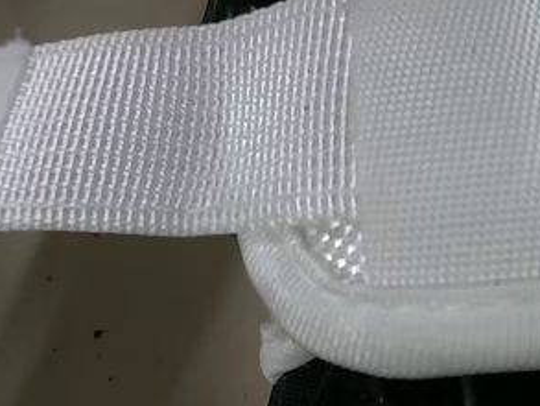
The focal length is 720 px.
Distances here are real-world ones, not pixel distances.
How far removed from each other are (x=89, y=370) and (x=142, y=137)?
7.7cm

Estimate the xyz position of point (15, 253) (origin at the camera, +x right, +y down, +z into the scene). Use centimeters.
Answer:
(-5.1, 1.0, 15.5)

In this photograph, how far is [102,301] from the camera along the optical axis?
0.463ft

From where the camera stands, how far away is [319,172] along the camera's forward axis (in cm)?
6.2

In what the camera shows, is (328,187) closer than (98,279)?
Yes

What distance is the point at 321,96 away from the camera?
6.5cm

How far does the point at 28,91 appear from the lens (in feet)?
0.238

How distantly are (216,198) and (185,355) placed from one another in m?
0.068

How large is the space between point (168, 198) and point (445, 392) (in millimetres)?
30

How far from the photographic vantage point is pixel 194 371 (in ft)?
0.412

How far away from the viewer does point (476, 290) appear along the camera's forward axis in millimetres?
55

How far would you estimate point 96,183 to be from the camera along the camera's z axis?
2.66 inches

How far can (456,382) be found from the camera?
0.199 feet

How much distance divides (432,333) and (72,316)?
0.328ft

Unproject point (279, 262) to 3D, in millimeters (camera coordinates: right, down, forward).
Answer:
(1, 5, 62)

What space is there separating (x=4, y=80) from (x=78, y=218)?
0.017 m

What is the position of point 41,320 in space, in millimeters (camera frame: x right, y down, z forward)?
(-42, 22, 144)

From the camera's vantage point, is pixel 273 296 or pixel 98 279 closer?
pixel 273 296

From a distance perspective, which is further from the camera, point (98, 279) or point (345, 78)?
point (98, 279)

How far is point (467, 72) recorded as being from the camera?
0.060 m
